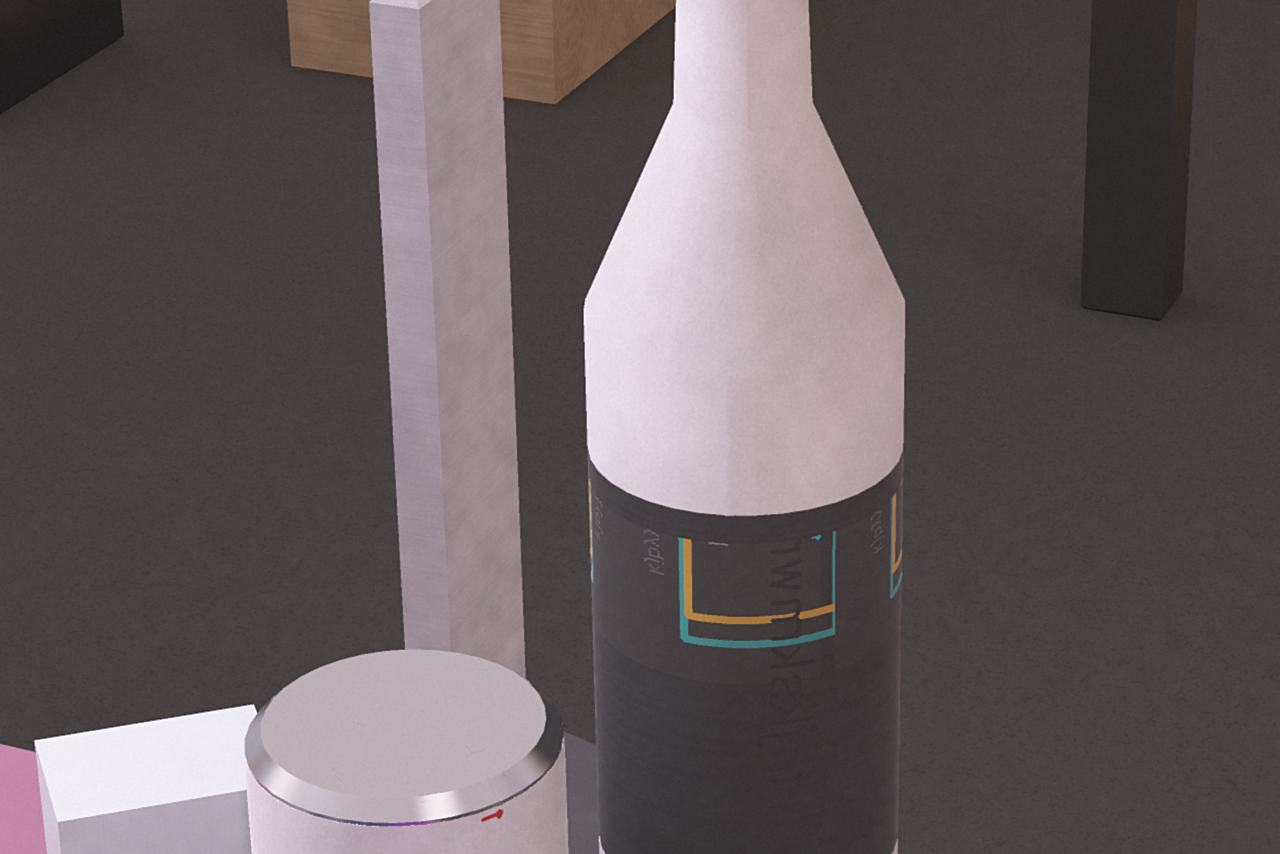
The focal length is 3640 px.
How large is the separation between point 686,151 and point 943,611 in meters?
2.039

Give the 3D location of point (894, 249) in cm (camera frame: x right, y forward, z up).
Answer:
(24.3, 347.2, 16.9)

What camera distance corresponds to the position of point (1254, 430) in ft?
10.222

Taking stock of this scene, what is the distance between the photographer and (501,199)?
7.006 ft

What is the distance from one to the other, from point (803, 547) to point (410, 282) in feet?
4.072

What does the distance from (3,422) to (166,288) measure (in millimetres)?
299

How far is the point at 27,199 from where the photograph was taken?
11.889 ft

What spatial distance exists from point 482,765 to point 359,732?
0.107 ft

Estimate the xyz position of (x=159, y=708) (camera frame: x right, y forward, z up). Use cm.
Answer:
(-36.1, 273.7, -21.2)

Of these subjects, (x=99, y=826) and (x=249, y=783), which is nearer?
(x=249, y=783)

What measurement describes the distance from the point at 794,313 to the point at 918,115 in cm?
297.6

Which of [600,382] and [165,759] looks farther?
[165,759]

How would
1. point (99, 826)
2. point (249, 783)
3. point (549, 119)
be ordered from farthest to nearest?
1. point (549, 119)
2. point (99, 826)
3. point (249, 783)

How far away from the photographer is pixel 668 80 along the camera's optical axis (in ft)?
12.736

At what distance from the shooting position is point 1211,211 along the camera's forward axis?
139.34 inches

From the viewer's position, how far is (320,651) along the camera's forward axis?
280.9cm

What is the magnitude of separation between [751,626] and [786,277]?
86 mm

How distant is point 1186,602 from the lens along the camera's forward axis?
112.25 inches

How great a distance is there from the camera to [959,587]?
288.0 cm

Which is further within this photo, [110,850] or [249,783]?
[110,850]

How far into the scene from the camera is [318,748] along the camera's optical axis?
32.74 inches

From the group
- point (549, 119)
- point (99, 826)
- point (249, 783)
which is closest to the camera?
point (249, 783)

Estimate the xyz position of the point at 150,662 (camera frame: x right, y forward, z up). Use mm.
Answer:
(-376, 2799, -181)
